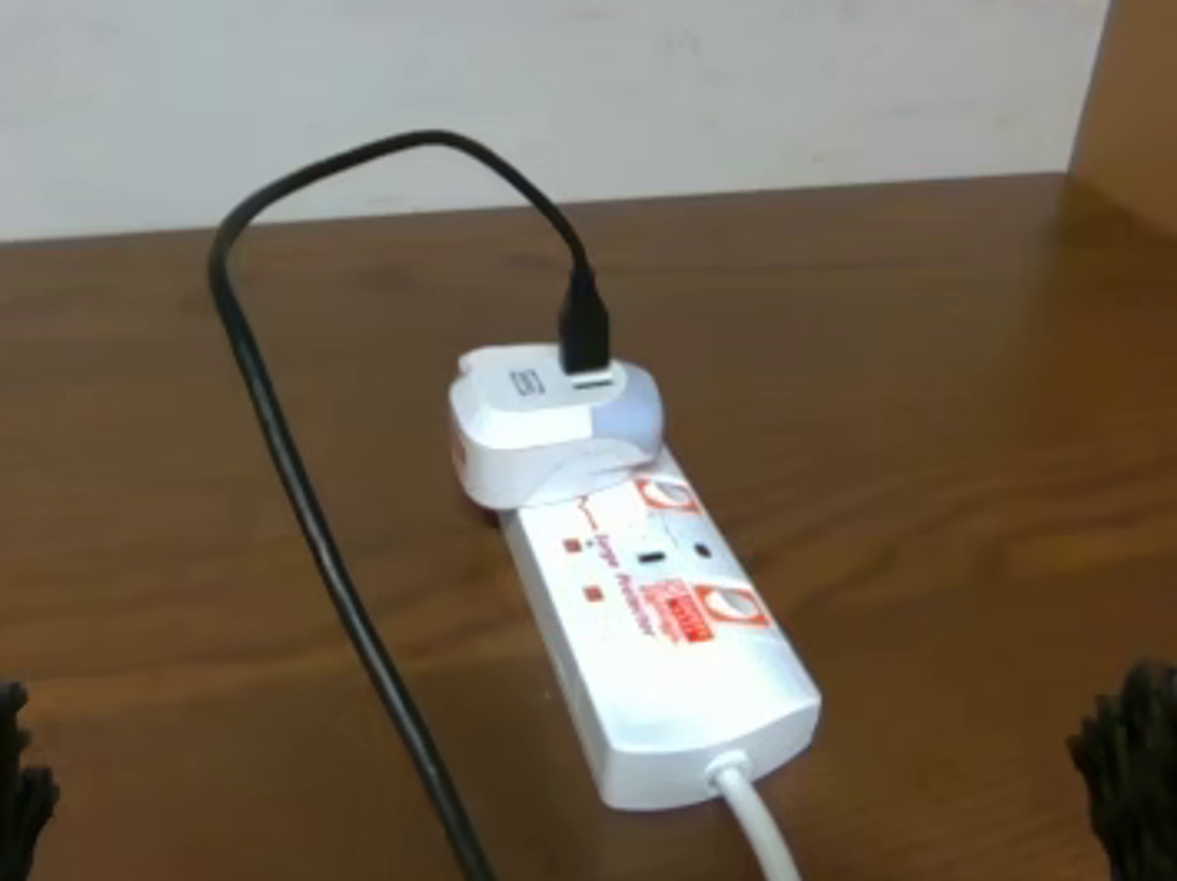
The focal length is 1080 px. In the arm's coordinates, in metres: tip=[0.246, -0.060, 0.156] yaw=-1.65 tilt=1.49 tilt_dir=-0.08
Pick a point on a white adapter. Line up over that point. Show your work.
White adapter: pixel (550, 427)
Spot straight below the gripper: below the picture
Gap right in the picture ≈ 0.004 m
Gap up in the picture ≈ 0.232 m
Picture right, in the arm's axes = (cos(yaw), sin(yaw)) = (cos(-1.65), sin(-1.65)) = (-0.079, -0.997)
Picture up, in the arm's axes = (-sin(yaw), cos(yaw)) = (0.997, -0.079)
Move = gap right × picture right + gap up × picture up = 0.004 × (-0.079, -0.997) + 0.232 × (0.997, -0.079) = (0.231, -0.022) m
New position = tip + move = (0.246, -0.060) + (0.231, -0.022) = (0.477, -0.082) m
Distance to move = √(0.231² + (-0.022)²) = 0.232 m
Lined up before the move (within 0.02 m)? 0.232 ≥ 0.02, so no
